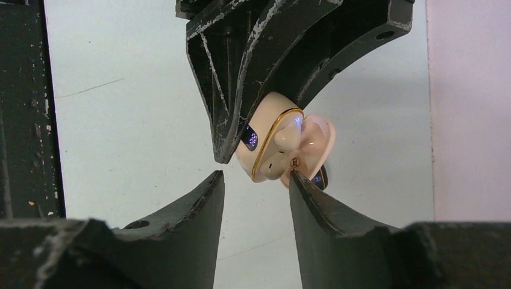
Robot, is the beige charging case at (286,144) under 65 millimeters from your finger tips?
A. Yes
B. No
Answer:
A.
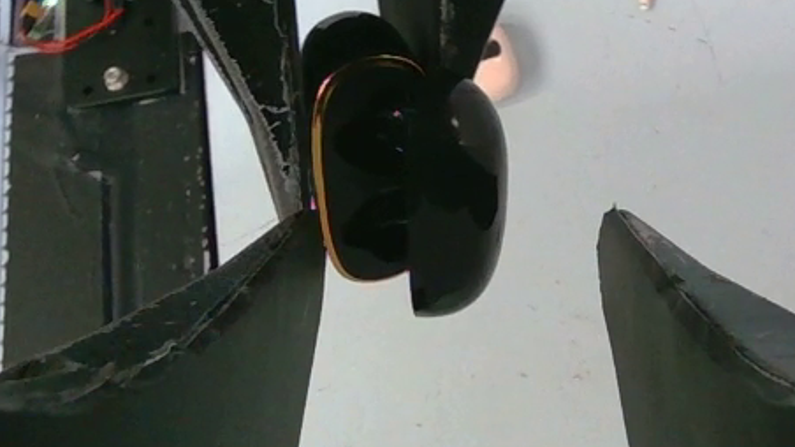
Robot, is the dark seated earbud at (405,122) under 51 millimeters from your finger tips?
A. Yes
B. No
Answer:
A.
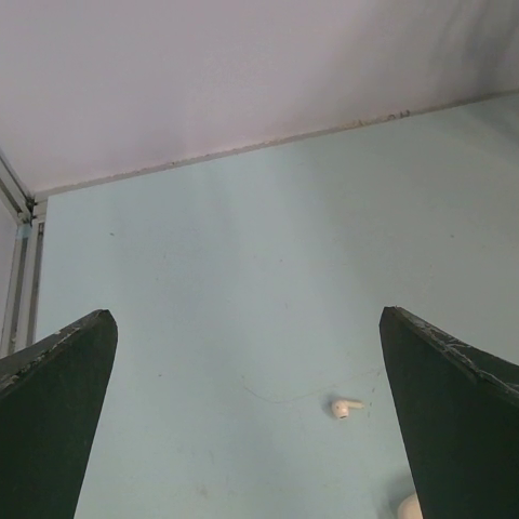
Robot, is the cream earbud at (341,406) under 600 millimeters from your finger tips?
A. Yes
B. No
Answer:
A.
